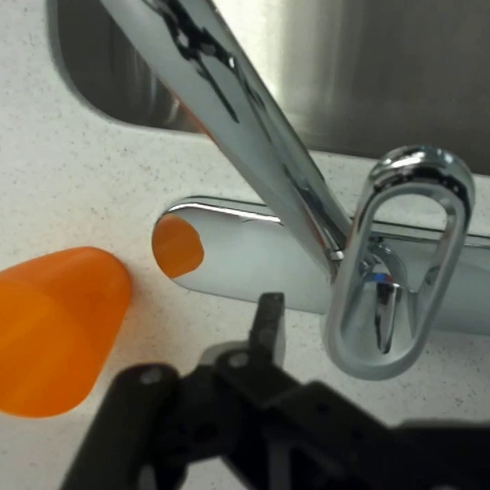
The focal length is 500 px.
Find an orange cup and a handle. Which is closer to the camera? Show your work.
Orange cup: pixel (33, 333), depth ≈ 28.4 cm
Handle: pixel (403, 327), depth ≈ 19.9 cm
Comparison: 19.9 < 28.4
Answer: handle
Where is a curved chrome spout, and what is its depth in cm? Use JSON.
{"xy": [250, 129], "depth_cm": 16.7}
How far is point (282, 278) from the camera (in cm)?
29.9
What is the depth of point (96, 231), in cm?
30.2
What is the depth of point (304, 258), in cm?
29.4
